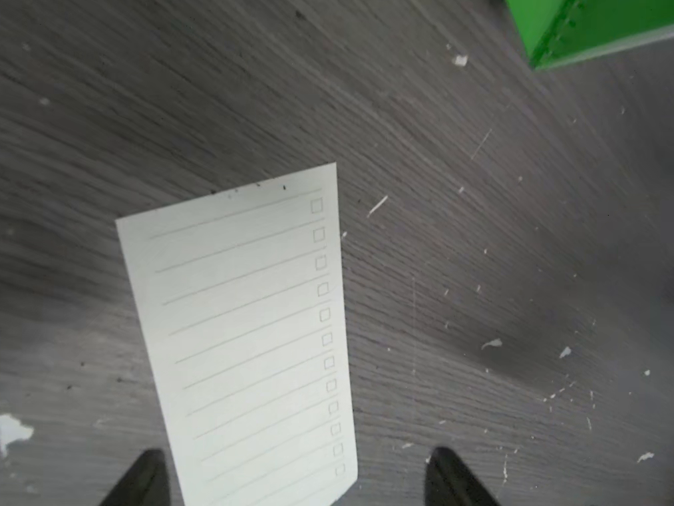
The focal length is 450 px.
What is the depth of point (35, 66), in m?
0.10
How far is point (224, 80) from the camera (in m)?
0.12
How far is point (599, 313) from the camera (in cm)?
26.5
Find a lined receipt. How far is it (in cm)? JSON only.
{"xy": [235, 255], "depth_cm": 13.4}
